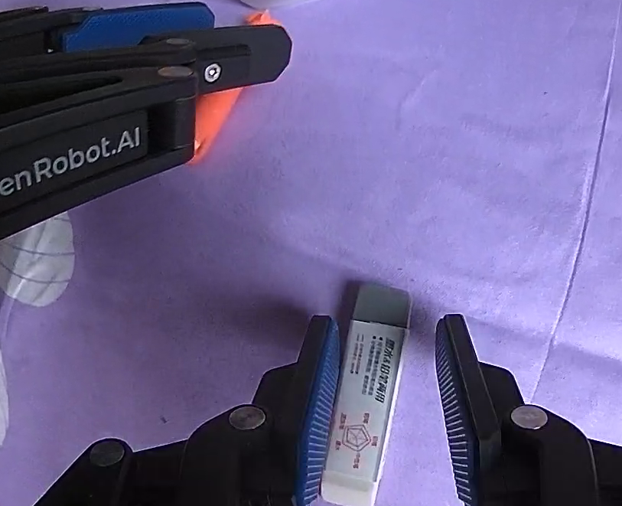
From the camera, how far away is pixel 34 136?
7.4 cm

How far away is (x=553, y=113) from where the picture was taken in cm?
13.9

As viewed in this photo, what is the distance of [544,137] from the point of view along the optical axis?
137mm

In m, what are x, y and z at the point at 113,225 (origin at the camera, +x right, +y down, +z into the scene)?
(-0.075, -0.009, 0.168)

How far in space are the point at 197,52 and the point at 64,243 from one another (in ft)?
0.34

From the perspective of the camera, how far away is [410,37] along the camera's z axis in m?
0.16

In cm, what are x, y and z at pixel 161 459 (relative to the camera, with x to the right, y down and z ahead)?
(-2.8, 3.8, 7.7)

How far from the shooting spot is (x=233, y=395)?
14.1cm

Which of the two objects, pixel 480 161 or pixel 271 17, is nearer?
pixel 480 161

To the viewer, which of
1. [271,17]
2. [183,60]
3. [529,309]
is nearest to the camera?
[183,60]

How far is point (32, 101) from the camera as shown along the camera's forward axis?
8.2 cm

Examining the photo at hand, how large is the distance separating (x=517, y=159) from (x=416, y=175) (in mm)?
33

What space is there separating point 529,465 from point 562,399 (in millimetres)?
59

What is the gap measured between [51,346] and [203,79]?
0.390 feet

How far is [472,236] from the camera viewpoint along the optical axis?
5.32 inches

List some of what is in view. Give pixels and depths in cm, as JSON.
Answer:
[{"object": "eraser", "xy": [364, 396], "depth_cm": 12.3}]

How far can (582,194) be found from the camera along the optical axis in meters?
0.13

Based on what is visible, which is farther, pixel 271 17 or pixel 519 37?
pixel 271 17
